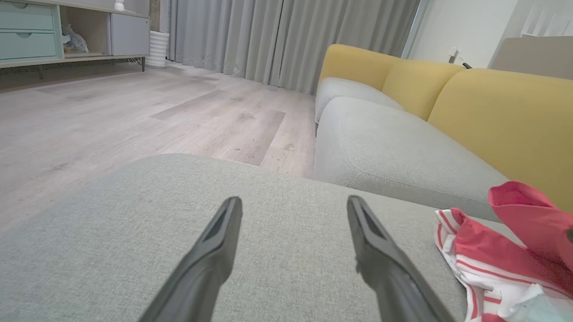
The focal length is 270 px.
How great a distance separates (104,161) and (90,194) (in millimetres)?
876

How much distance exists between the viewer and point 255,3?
3.303 metres

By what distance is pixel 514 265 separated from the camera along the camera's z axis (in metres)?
0.225

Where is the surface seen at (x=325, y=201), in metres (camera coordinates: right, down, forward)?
(0.054, 0.055, 0.359)

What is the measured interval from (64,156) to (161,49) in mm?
2286

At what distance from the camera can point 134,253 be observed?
219 millimetres

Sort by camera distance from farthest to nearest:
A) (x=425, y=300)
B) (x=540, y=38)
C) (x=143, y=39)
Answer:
(x=143, y=39)
(x=540, y=38)
(x=425, y=300)

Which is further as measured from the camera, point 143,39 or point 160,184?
point 143,39

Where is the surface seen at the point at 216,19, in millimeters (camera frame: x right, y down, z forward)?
(-865, -1742, 3410)

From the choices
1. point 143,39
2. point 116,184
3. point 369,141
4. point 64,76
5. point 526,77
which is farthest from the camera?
point 143,39

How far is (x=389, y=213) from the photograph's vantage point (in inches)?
14.22

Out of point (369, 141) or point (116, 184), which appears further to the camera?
point (369, 141)

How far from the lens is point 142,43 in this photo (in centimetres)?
249.1

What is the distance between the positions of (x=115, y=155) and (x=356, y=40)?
3.089m

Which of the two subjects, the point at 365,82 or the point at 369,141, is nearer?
the point at 369,141

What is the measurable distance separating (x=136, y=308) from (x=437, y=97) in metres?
1.712

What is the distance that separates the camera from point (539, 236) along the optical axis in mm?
217

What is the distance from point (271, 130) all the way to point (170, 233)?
159.9cm

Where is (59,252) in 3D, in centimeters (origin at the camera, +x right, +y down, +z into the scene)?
(-18.8, 7.5, 21.1)

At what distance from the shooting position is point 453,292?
233 mm

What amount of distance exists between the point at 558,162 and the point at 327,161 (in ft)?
2.104

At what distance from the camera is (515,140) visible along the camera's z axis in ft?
2.845

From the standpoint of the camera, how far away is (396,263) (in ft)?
0.236
